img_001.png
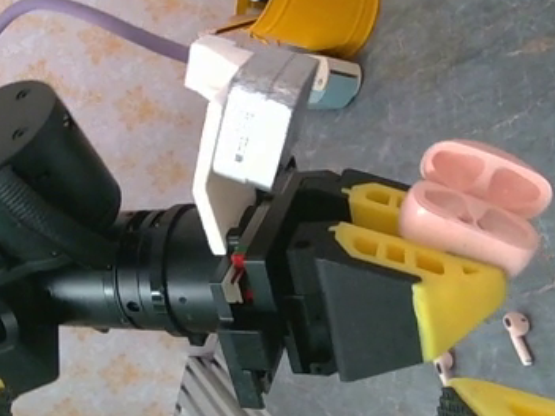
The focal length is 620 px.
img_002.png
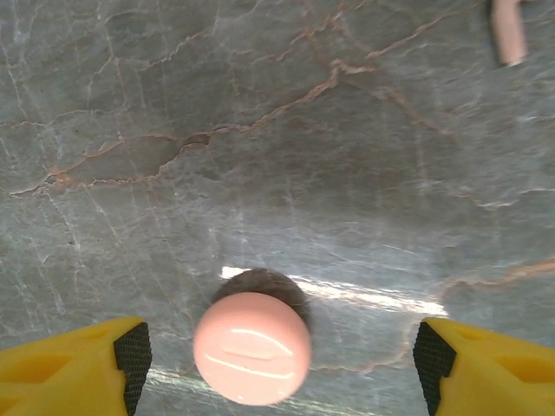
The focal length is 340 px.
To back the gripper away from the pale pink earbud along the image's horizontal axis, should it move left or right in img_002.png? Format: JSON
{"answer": "left"}
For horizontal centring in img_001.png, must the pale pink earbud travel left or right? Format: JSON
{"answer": "left"}
